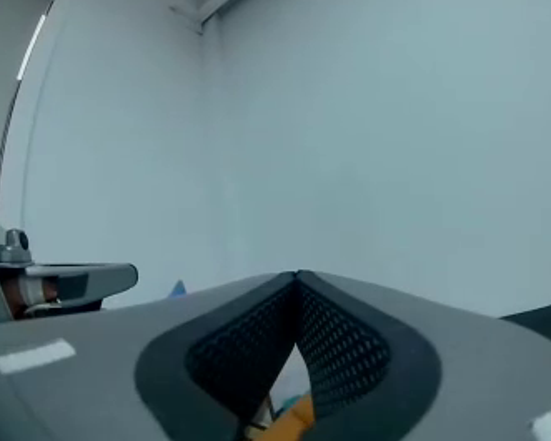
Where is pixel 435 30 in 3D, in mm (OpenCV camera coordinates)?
(655, -744, 698)

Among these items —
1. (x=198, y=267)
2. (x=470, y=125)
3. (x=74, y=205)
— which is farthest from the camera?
(x=198, y=267)

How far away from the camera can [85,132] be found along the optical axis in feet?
3.121

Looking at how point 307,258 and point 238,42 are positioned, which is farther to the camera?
point 238,42

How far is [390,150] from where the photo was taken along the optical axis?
2.917 ft

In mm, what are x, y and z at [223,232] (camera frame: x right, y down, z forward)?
(-293, 70, 1454)

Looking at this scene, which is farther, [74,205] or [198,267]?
[198,267]

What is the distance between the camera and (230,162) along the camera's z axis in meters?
1.423

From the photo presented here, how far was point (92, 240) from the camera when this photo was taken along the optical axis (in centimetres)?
95.7

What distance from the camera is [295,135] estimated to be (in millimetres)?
1150

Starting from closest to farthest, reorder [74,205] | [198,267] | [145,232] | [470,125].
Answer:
[470,125], [74,205], [145,232], [198,267]

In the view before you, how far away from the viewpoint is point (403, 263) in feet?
2.948

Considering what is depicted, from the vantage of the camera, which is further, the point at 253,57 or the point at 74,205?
the point at 253,57

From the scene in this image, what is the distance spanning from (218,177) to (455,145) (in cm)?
121.4

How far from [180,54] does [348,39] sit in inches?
43.53

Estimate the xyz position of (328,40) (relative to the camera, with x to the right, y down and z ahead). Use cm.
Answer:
(25.3, -87.3, 99.5)

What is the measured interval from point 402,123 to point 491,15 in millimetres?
603

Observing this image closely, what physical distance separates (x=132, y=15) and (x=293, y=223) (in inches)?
61.10

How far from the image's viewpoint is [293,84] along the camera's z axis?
3.733ft

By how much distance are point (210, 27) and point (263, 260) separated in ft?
5.460

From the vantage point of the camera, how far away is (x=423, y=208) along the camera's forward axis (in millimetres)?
835

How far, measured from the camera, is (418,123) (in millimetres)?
809

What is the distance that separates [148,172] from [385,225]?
1.110 m
